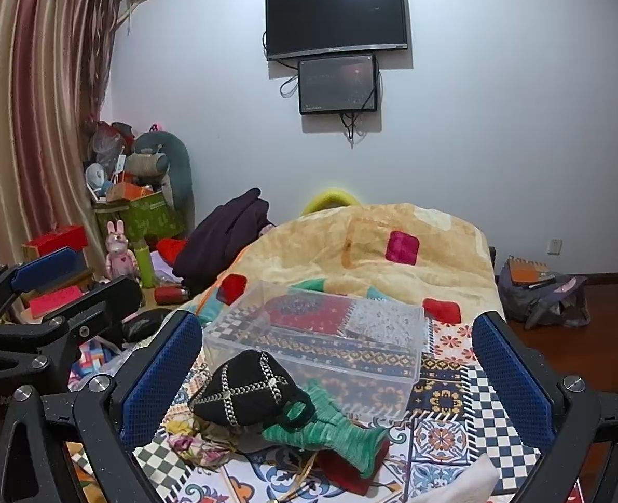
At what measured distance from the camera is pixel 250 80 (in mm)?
1602

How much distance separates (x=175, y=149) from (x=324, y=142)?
92.3 cm

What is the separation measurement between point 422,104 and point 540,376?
1617 mm

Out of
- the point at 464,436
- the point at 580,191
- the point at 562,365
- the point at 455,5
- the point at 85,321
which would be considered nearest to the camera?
the point at 85,321

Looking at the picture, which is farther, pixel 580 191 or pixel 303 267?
pixel 580 191

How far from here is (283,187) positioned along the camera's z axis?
1.79 meters

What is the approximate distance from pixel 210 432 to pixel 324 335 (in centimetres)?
25.1

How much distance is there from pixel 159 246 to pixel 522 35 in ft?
6.77

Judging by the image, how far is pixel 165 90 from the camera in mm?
1761

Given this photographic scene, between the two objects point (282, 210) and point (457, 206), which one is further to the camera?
point (282, 210)

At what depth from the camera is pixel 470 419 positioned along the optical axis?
12.35 inches

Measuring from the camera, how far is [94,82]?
1660 millimetres

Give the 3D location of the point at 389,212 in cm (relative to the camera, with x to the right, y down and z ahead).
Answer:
(23.4, -11.3, 91.1)

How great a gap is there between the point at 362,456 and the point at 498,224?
5.347ft

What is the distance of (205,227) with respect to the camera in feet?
3.57

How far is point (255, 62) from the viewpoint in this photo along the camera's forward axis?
5.098 feet

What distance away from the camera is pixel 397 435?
309mm

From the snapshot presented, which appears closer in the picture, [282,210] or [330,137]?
[330,137]

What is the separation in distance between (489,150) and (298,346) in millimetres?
1452

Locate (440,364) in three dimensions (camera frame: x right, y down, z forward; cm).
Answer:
(18.5, 16.6, 41.6)

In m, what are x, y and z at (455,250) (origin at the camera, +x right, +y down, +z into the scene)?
(0.402, 0.003, 0.818)

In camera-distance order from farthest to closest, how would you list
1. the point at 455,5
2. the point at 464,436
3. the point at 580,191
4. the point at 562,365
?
the point at 580,191
the point at 455,5
the point at 562,365
the point at 464,436

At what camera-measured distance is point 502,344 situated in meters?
0.09
